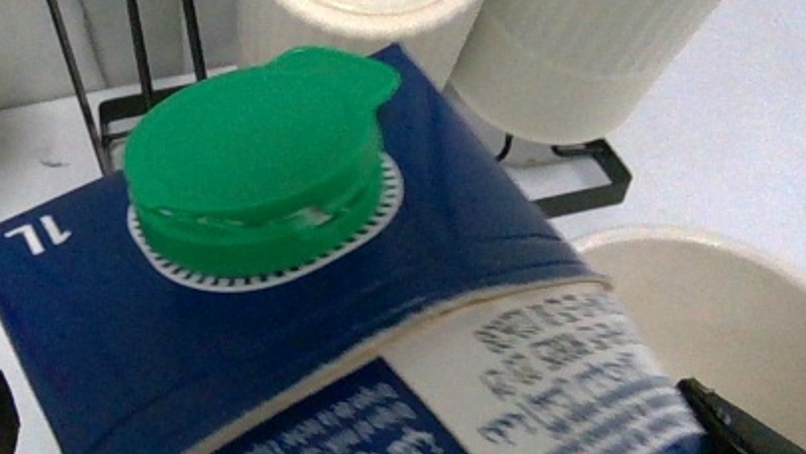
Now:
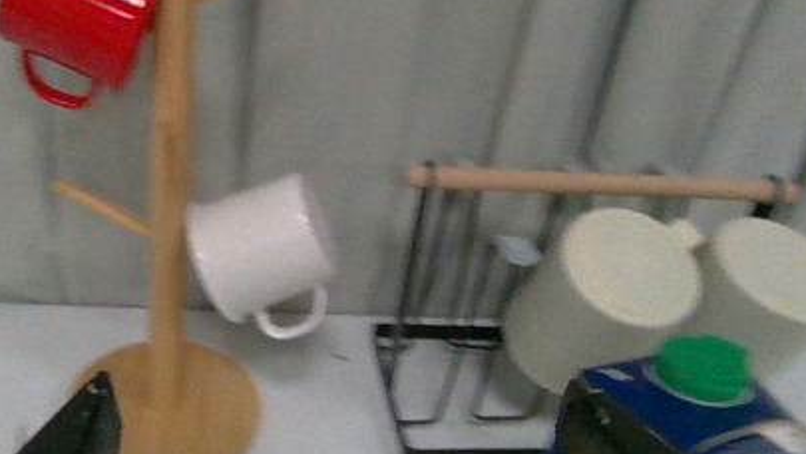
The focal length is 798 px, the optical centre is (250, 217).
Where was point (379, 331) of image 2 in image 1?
[104, 113]
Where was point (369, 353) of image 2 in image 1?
[98, 148]
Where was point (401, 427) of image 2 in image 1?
hidden
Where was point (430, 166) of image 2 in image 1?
out of view
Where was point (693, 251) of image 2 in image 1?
out of view
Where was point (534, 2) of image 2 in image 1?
out of view
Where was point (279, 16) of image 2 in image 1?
out of view
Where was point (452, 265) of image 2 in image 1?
out of view
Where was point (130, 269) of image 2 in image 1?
out of view
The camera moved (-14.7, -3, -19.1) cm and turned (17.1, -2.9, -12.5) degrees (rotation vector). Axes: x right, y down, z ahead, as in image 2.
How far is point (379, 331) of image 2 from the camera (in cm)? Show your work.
In image 1: (104, 113)
Lens distortion: small
With the camera's turn undone = (104, 113) rotated by (-17.1, 2.9, 12.5) degrees = (145, 326)
Disparity in x = 145 − 379 = -234 px
Pixels from centre = 145 − 250 = -105 px
Depth = (focal length × move right − pixels from centre × move ahead) / disparity = (798 × (-14.7) − (-105) × (-19.1)) / (-234) = (-11730.6 − 2005.5) / (-234) = -13736.1 / (-234) = 58.7 cm
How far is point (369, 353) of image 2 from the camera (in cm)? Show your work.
In image 1: (98, 148)
Lens distortion: small
With the camera's turn undone = (98, 148) rotated by (-17.1, 2.9, 12.5) degrees = (130, 359)
Disparity in x = 130 − 369 = -239 px
Pixels from centre = 130 − 250 = -120 px
Depth = (focal length × move right − pixels from centre × move ahead) / disparity = (798 × (-14.7) − (-120) × (-19.1)) / (-239) = (-11730.6 − 2292) / (-239) = -14022.6 / (-239) = 58.7 cm
